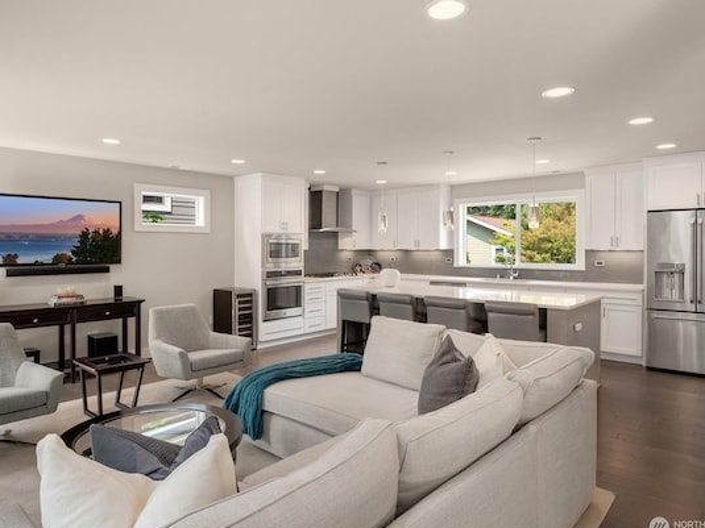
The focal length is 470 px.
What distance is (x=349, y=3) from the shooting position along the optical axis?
6.96 ft

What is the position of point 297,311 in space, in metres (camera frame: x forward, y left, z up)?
(7.19, 0.86, -0.73)

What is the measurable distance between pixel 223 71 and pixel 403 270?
648 centimetres

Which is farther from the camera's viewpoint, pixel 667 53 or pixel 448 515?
pixel 667 53

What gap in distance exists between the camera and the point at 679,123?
4.25m

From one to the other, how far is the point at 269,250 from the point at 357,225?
2.35 m

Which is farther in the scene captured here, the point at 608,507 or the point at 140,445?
the point at 608,507

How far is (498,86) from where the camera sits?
127 inches

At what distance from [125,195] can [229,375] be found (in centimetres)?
267

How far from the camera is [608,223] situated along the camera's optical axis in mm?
6461

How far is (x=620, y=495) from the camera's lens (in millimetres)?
2784

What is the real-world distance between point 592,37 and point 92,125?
12.5 ft

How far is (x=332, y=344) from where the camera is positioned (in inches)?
278

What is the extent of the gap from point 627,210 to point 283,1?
18.7 ft

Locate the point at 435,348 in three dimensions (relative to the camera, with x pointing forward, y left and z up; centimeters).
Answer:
(322, -56, -57)

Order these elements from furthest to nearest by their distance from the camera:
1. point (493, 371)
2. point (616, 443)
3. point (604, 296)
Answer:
point (604, 296) > point (616, 443) > point (493, 371)

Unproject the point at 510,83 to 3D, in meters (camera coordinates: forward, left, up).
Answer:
(3.18, -1.03, 1.19)

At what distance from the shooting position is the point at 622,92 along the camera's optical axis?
3.41 meters

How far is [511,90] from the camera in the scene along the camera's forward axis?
130 inches

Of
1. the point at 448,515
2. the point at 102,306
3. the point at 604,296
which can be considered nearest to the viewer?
the point at 448,515

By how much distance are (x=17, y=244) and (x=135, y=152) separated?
5.26 feet

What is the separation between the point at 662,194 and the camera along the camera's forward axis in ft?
18.9
